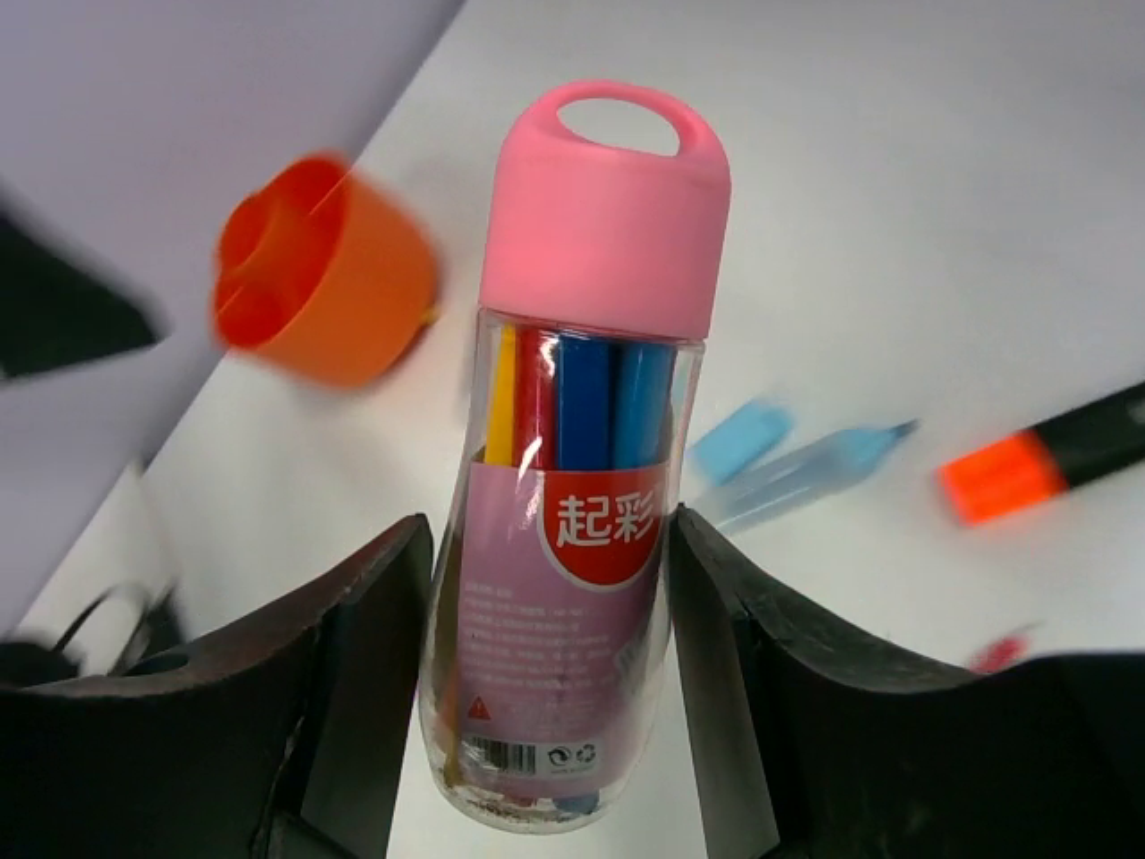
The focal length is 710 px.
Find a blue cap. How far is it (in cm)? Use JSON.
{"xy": [757, 425], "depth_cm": 32.1}
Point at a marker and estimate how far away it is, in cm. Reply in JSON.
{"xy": [1067, 451], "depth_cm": 25.0}
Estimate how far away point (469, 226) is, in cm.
51.1
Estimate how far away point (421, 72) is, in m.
0.621
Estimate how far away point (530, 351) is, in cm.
11.7
